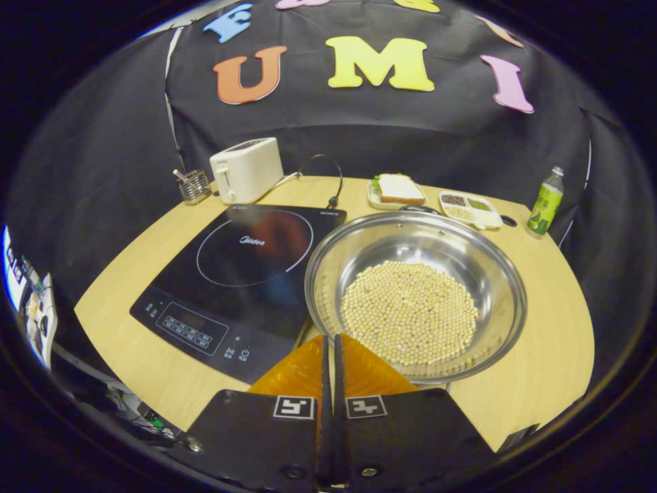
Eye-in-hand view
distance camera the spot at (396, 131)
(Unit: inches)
24.3 inches.

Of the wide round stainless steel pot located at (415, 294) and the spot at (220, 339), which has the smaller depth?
The spot at (220, 339).

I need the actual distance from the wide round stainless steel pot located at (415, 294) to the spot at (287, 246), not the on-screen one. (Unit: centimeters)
19.8 centimeters.

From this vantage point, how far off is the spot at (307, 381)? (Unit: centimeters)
8.7 centimeters.

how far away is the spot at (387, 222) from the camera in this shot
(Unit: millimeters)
335 millimeters.

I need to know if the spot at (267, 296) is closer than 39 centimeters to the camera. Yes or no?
Yes.

